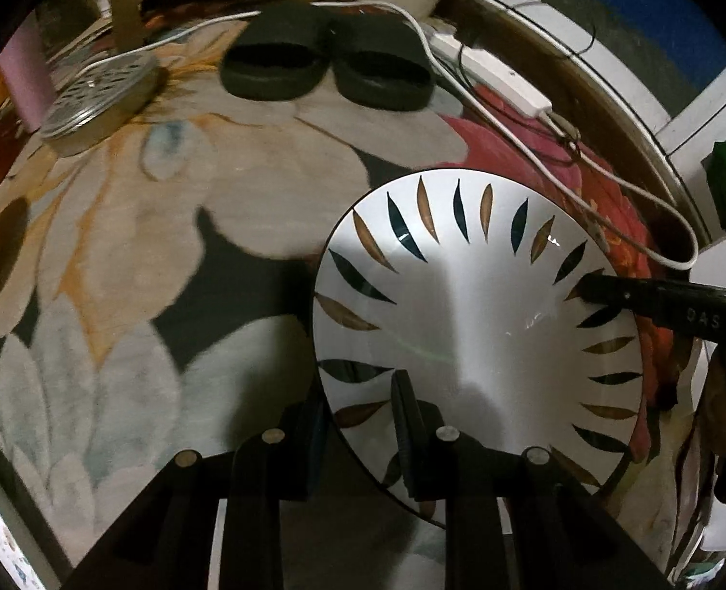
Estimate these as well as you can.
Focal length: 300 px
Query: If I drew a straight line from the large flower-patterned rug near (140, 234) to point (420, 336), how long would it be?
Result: 173 millimetres
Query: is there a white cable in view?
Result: yes, a white cable runs along the top and right of the photo.
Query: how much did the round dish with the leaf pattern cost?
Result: can't tell from a photo.
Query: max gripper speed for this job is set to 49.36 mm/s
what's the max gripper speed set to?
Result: the max gripper speed is set to 49.36 mm/s.
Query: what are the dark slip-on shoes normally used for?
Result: they're normally worn on the feet for walking around casually.
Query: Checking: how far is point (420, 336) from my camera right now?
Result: 145 millimetres
